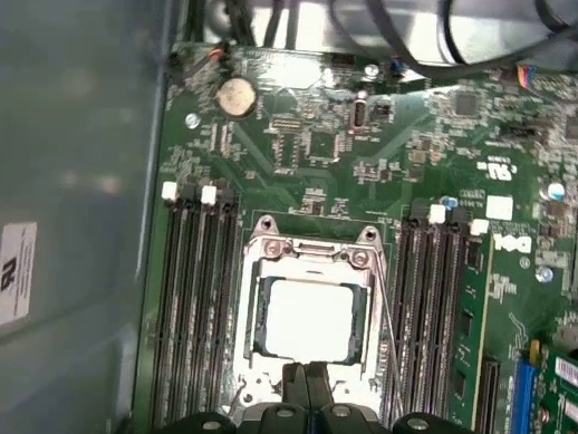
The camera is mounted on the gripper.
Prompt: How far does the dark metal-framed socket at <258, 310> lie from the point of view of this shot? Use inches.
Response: Looks like 9 in.

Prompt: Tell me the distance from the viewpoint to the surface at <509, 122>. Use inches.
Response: Close to 9 in.

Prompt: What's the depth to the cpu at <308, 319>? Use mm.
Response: That's 233 mm.

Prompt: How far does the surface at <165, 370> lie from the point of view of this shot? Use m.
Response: Around 0.24 m.

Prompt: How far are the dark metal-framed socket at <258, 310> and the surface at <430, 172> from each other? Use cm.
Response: They're about 12 cm apart.

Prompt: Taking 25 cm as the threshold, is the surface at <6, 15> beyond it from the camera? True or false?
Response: False

